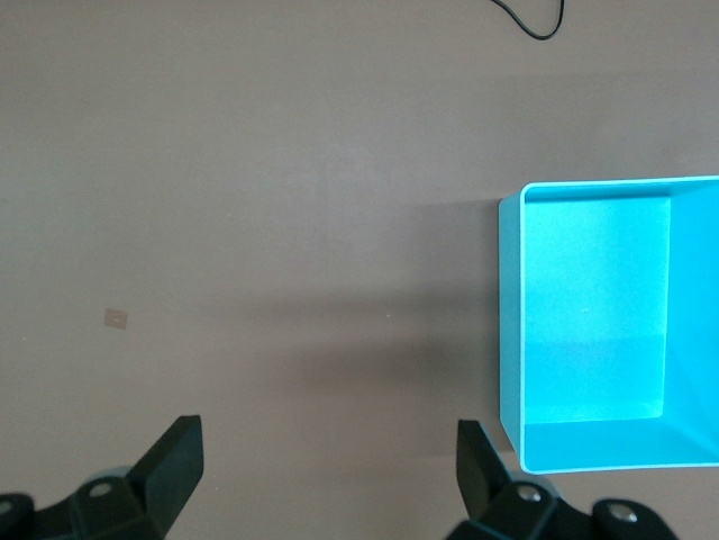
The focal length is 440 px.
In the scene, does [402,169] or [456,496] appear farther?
[456,496]

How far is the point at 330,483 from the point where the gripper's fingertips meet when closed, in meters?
0.473

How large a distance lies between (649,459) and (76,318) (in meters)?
0.705

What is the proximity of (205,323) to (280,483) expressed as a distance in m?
0.237

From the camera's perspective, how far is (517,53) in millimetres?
527

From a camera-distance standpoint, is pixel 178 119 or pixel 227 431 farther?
pixel 227 431

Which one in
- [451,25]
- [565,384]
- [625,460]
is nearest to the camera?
[625,460]

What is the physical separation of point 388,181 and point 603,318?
330 mm

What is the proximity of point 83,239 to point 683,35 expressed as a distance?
78.5cm

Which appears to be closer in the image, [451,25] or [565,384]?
[451,25]

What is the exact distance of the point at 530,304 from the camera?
0.558 meters

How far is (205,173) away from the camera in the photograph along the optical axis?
0.540 metres

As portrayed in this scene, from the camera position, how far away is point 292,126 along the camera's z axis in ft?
1.754

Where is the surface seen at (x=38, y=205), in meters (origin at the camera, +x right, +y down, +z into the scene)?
(-0.407, -0.084, 0.542)

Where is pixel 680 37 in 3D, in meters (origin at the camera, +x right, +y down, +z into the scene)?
(0.388, -0.285, 0.526)

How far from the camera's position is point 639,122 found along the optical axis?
1.759 feet

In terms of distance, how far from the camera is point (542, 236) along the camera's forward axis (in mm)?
549

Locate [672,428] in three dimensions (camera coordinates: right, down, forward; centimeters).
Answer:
(39.1, 19.7, 54.3)

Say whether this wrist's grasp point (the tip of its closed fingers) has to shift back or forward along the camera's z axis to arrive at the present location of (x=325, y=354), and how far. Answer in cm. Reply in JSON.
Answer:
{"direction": "forward", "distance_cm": 39.9}

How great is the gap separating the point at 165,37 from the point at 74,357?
1.378 feet

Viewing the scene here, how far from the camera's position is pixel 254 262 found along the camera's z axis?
551 millimetres

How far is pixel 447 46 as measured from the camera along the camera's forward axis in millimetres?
526

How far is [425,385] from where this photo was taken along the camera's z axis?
56.7cm

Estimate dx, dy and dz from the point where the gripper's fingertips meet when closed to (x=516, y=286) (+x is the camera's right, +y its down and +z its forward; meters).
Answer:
(0.179, -0.044, 0.312)

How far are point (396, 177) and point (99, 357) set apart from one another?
1.469 feet

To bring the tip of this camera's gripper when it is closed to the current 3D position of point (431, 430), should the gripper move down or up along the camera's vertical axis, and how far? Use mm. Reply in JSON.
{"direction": "down", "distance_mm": 150}

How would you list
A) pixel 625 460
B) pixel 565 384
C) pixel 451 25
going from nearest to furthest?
pixel 625 460 → pixel 451 25 → pixel 565 384
